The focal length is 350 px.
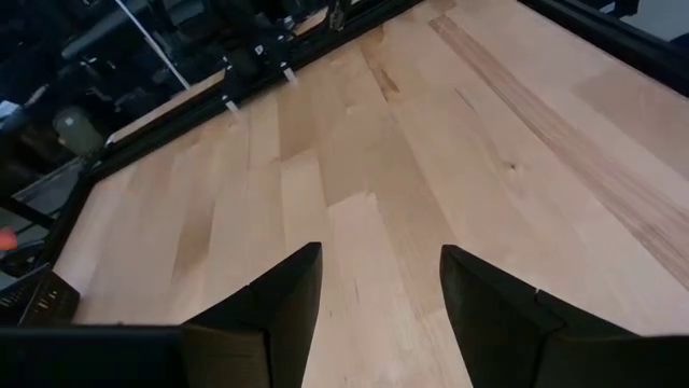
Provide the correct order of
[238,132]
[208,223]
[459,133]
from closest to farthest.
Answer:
[459,133] < [208,223] < [238,132]

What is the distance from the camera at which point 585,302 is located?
0.651ft

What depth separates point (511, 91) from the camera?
0.324 meters

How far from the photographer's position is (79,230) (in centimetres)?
54.5

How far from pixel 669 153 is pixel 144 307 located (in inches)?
18.51

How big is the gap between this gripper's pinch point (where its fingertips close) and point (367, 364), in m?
0.151

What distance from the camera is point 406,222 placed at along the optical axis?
28.6 centimetres

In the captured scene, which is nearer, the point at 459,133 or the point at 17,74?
the point at 459,133

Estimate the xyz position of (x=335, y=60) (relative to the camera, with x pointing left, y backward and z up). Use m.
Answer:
(0.018, -0.516, 0.203)

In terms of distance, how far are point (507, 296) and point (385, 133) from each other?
0.307 m

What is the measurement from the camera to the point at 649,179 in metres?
0.224

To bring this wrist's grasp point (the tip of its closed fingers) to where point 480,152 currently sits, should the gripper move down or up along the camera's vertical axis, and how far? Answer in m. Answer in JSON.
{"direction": "up", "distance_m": 0.058}

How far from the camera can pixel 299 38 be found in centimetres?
56.8

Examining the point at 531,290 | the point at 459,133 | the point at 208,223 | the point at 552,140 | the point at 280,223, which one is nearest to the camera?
the point at 531,290

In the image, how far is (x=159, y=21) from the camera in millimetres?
795

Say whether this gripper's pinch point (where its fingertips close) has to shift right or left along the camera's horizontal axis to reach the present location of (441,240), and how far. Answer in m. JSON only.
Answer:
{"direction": "right", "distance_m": 0.061}

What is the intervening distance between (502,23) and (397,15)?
17.6 centimetres

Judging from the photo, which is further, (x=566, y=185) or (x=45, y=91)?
(x=45, y=91)

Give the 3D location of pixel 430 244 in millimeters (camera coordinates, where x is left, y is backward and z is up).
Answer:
(-62, -264, -35)

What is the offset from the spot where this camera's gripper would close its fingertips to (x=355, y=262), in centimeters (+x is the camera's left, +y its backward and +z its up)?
(0.4, -17.4, -3.3)

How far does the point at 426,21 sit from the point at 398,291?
1.264 feet

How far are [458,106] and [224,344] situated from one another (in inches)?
13.51

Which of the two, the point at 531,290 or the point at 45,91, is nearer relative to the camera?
the point at 531,290

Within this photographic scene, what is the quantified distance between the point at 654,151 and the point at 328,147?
0.919 ft

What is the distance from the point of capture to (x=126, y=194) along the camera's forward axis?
21.63 inches

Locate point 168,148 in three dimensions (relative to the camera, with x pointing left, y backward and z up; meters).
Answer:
(0.304, -0.588, 0.084)

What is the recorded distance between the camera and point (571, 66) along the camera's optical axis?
1.025 ft
